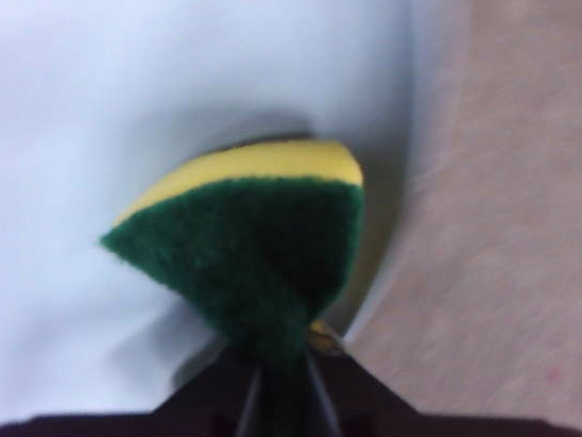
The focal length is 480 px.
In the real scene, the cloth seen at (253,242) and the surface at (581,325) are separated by 11.8 in, point to point.
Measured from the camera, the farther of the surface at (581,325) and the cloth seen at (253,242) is the surface at (581,325).
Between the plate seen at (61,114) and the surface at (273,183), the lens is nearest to the surface at (273,183).
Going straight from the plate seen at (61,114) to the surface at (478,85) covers 10.1 in.
